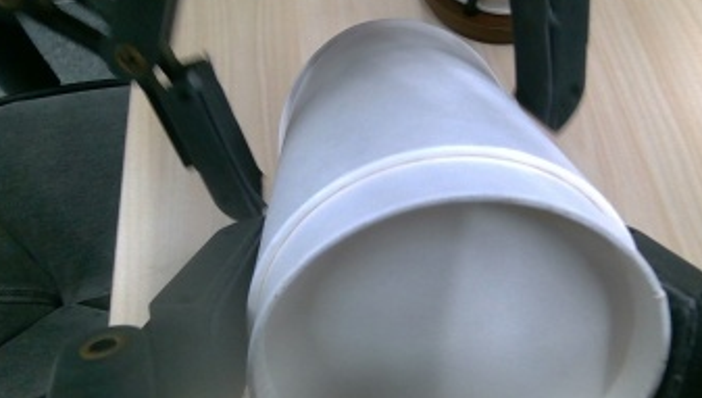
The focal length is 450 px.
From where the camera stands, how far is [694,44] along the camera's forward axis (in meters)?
0.27

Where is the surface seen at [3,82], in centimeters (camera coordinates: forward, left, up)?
(53.9, 39.0, 13.1)

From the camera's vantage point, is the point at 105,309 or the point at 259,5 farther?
the point at 105,309

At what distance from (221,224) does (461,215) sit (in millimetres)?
201

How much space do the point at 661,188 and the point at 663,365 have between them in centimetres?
20.5

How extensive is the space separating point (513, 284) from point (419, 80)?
0.137 ft

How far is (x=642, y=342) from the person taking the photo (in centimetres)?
7.0

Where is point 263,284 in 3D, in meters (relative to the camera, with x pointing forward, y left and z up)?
(0.069, 0.013, -0.013)

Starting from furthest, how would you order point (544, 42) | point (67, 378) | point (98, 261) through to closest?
point (98, 261) → point (544, 42) → point (67, 378)

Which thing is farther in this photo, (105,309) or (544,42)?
(105,309)

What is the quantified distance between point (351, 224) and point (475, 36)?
0.26 m

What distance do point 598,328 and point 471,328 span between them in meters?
0.02

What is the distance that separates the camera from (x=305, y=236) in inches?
2.54

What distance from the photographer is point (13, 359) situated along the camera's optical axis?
0.32 m

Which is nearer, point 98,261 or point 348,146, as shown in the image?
point 348,146

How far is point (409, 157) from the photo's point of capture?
0.210 feet

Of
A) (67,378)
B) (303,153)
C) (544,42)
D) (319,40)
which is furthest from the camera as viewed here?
(319,40)

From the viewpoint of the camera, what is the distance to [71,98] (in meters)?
0.40

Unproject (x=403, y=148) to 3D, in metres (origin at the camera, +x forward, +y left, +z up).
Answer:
(0.065, -0.008, 0.007)

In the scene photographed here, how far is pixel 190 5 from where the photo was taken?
0.33 metres

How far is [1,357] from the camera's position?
32.3 centimetres

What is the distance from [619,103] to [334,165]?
9.92 inches

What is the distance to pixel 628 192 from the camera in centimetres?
23.4
